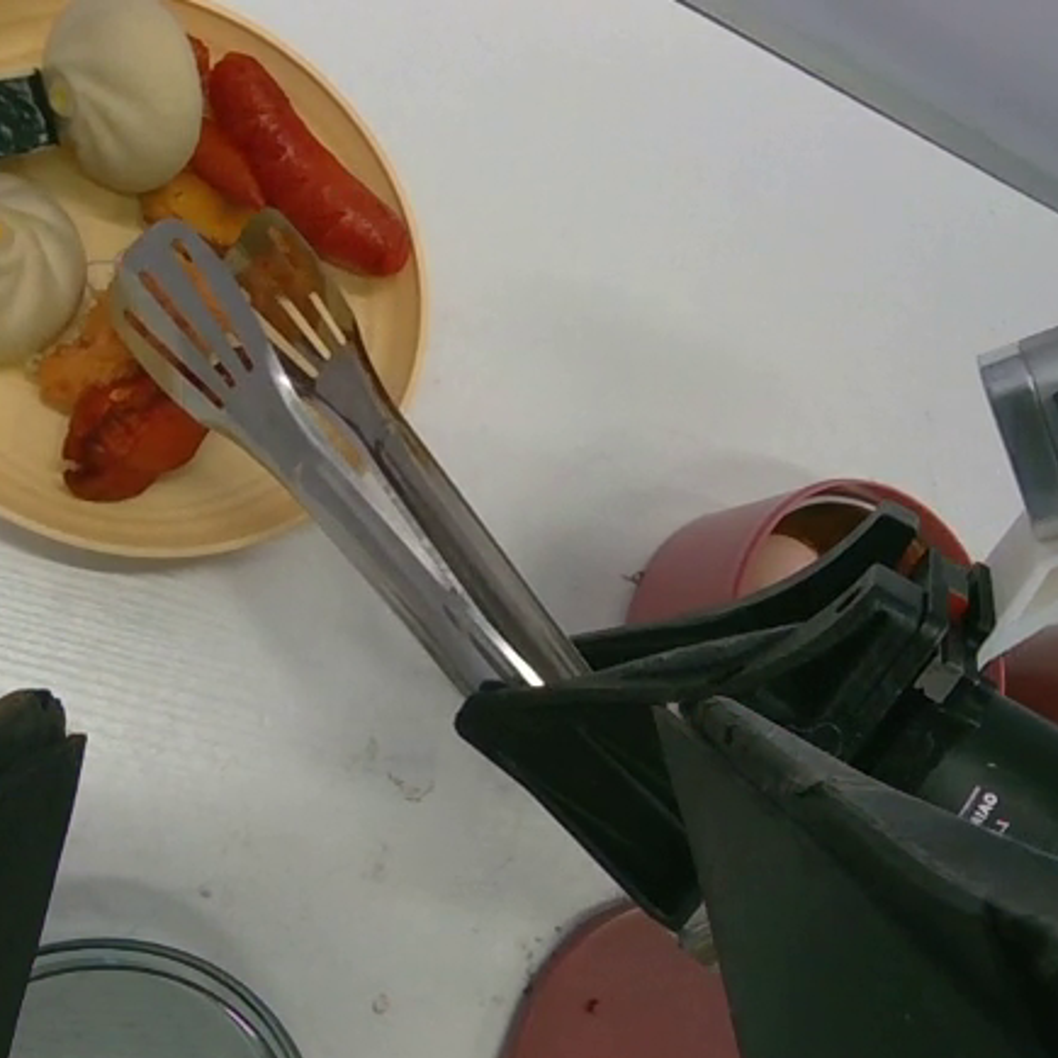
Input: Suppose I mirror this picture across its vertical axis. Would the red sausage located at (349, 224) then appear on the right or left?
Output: right
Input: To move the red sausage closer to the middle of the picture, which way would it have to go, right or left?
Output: right
